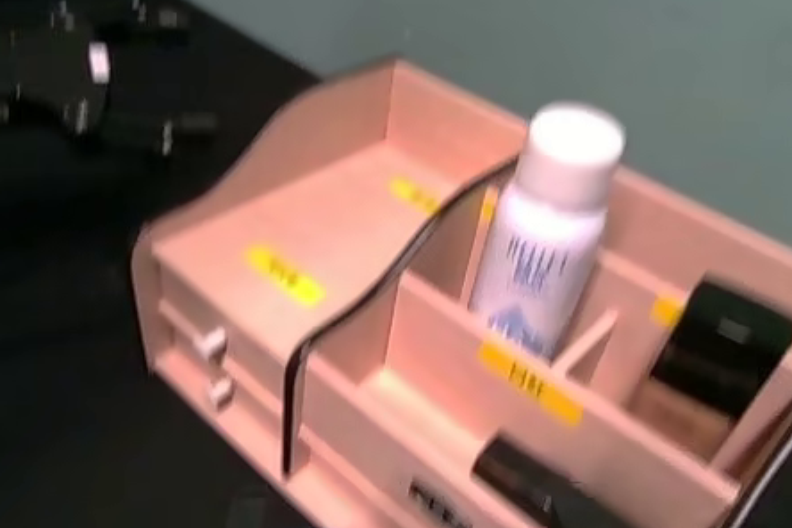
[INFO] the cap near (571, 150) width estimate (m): 0.033
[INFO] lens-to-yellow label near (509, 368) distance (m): 0.291
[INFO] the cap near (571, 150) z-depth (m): 0.245
